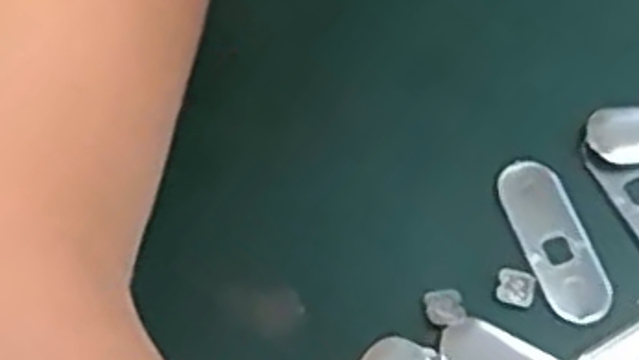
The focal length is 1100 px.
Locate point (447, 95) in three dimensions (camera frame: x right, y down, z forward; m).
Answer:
(0.039, -0.026, 0.334)

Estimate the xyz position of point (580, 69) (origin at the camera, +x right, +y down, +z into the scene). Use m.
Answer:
(0.081, -0.034, 0.340)

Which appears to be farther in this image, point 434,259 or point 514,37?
point 514,37

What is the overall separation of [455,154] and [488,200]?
1.8 cm

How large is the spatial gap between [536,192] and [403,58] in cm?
6.0

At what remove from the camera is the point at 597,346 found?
11.58 inches

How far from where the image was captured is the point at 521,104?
332 mm

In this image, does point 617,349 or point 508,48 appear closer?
point 617,349

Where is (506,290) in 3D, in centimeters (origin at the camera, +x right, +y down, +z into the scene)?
(5.2, 3.0, 30.0)

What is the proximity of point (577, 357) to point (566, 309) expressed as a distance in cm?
1.4

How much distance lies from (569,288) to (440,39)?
9.0 cm

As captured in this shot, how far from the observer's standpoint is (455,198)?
1.032 ft

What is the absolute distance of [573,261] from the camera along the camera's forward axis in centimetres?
30.7

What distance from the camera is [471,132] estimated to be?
32.7 cm

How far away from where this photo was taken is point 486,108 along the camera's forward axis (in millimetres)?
332

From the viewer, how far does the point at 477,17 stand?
0.35m

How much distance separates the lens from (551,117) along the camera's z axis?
32.9 cm

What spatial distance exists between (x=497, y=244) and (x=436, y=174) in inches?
1.10

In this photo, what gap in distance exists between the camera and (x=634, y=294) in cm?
30.2

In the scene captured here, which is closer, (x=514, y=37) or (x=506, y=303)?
(x=506, y=303)

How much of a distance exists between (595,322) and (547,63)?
8.7 cm
